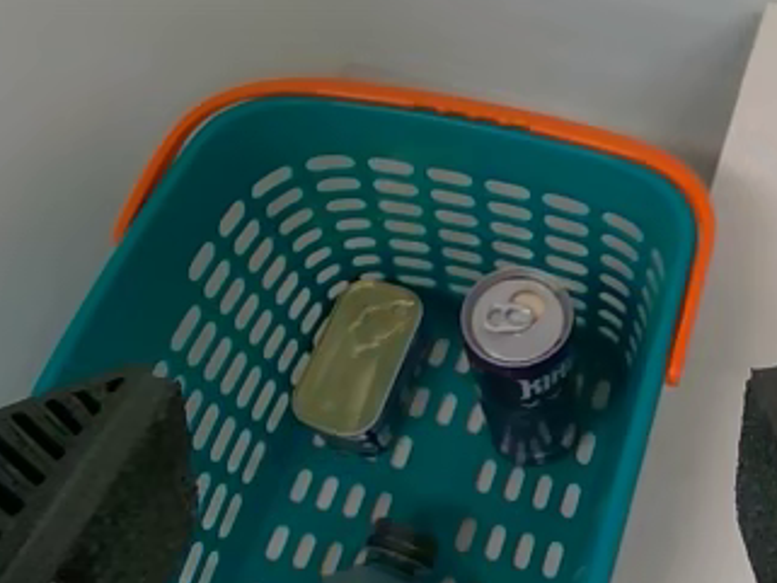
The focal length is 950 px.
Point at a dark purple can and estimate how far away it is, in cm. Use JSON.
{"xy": [516, 318], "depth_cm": 46.1}
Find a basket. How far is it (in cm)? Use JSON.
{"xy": [291, 192], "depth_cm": 53.5}
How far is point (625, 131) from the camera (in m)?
0.70
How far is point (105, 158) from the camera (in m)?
0.54
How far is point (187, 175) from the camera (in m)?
0.46
